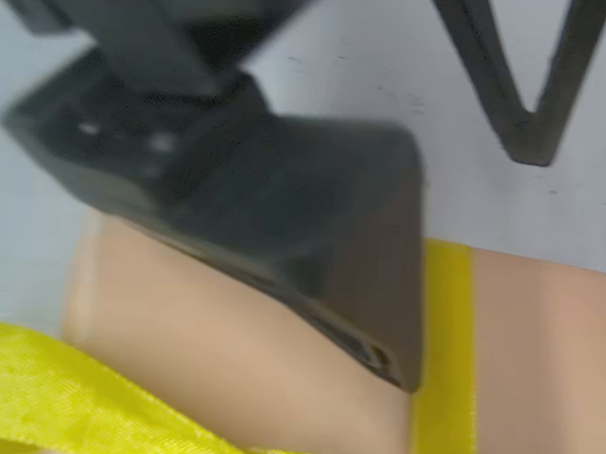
From where this photo was taken, how far away is pixel <594, 311> in centimeters?

14.6

Need depth of pixel <85, 372> from the camera. I need it in centimeters.

9.8

closer one? pixel <586, 420> / pixel <599, 5>

pixel <599, 5>

camera to pixel <141, 395> distance pls
I need it in centimeters.

9.8

Less than 15 centimetres between the lens and pixel <72, 336>? Write 1 for yes and 0 for no.

1

Range to pixel <528, 429> in centimeters?

12.4

